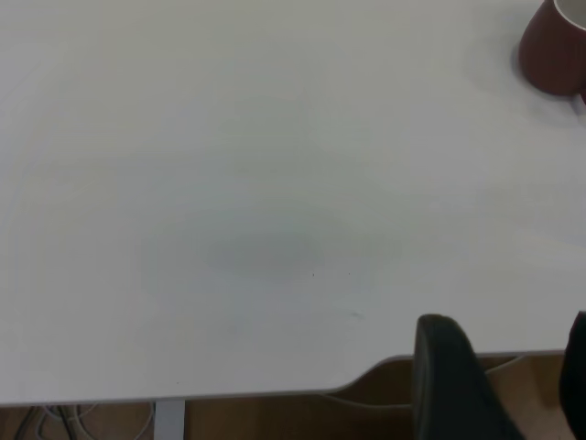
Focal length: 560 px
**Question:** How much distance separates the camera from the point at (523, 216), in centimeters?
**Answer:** The depth is 52.9 centimeters.

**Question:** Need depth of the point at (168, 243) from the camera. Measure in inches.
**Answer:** Approximately 19.9 inches.

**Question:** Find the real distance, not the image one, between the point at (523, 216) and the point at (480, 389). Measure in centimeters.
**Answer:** Somewhere around 47.3 centimeters.

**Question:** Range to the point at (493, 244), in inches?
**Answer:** Looks like 20.3 inches.

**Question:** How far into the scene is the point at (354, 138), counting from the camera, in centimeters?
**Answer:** Close to 55.8 centimeters.

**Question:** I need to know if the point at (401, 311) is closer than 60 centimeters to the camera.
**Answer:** yes

